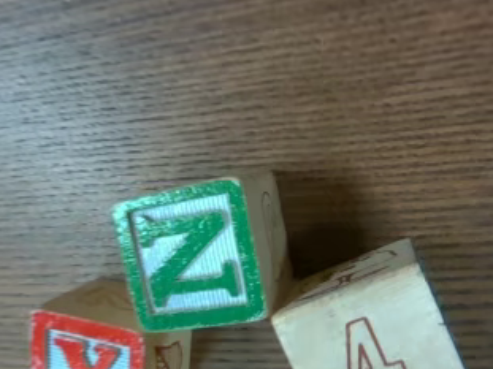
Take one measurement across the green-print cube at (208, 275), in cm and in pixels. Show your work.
Real size ~ 2.9 cm
Opposite edges: (192, 185), (218, 326)
Size in pixels = sqrt((218 - 192)**2 + (326 - 185)**2) = 143 px
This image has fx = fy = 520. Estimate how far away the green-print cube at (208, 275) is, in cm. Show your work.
Distance from the camera = focal length * real size / size in pixels = 520 * 2.9 / 143 = 10.5 cm
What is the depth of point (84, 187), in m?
0.144
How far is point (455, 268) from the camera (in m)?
0.118
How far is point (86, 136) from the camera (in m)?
0.141
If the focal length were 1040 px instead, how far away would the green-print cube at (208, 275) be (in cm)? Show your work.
Distance from the camera = focal length * real size / size in pixels = 1040 * 2.9 / 143 = 21.1 cm
